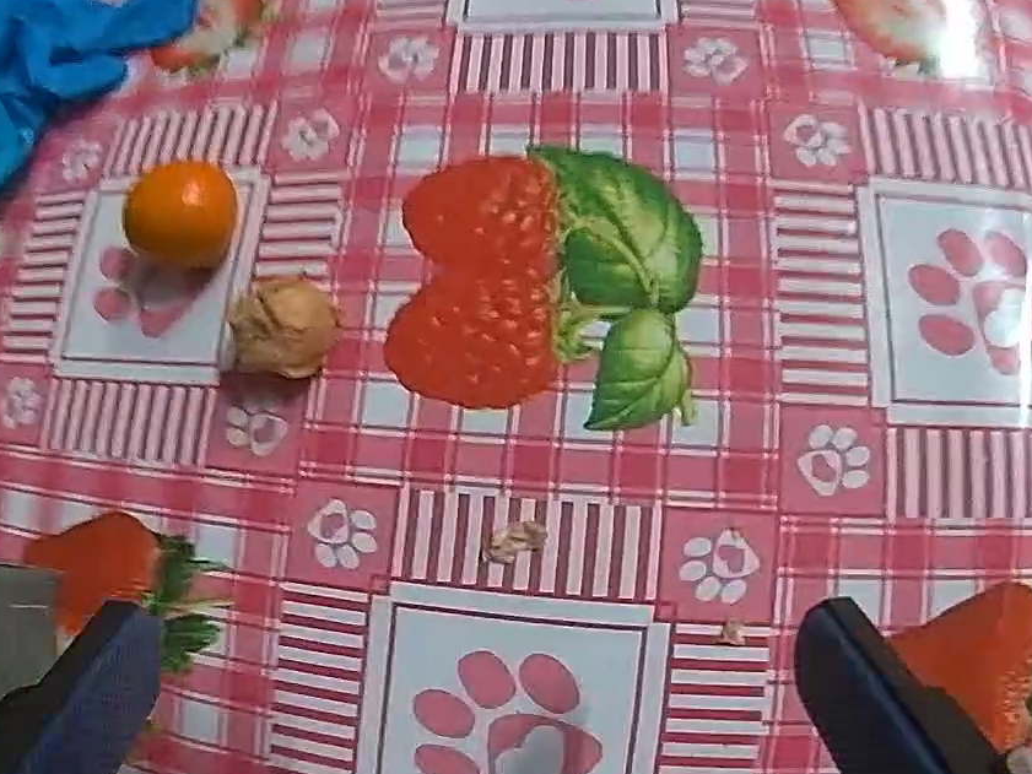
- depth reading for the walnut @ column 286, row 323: 7.3 inches
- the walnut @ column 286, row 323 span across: 1.1 inches
